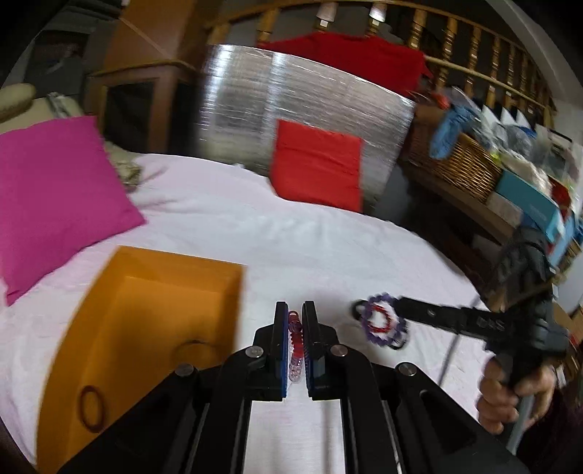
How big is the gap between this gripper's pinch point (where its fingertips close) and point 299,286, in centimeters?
25.8

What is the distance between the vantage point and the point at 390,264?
53.2 centimetres

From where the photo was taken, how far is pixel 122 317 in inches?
9.16

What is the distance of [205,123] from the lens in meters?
0.869

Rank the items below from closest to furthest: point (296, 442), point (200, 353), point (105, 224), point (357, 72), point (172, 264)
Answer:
point (296, 442)
point (200, 353)
point (172, 264)
point (105, 224)
point (357, 72)

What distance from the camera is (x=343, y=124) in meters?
0.915

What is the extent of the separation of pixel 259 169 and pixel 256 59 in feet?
1.810

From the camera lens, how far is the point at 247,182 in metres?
0.642

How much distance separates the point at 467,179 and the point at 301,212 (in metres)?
0.672

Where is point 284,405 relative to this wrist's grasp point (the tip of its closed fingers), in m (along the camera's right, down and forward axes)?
(-0.007, 0.140, 0.080)

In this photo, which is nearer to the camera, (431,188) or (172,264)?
(172,264)

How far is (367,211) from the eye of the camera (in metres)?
1.180

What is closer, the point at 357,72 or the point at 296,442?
the point at 296,442

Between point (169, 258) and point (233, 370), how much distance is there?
0.849 feet

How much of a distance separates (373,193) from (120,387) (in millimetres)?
1240

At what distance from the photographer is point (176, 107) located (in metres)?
0.704

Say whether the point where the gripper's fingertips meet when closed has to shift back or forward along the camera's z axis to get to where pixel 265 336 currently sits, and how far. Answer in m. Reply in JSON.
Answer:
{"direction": "back", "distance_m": 0.038}

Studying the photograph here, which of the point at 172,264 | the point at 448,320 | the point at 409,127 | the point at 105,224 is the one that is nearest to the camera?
the point at 448,320

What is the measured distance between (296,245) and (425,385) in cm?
44.6

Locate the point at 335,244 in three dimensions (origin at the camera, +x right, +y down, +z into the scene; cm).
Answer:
(11.1, -1.5, 54.6)

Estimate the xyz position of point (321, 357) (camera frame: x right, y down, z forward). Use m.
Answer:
(0.012, 0.040, 0.077)

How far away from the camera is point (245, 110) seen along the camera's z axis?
855mm

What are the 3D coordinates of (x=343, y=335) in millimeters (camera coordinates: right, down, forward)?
(80, 128, 314)

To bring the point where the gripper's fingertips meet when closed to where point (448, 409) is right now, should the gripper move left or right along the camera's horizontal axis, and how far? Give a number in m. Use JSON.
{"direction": "right", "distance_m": 0.048}

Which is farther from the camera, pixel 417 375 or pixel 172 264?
pixel 172 264

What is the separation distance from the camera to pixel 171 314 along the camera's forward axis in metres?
0.265

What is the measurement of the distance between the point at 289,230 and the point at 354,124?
0.726m
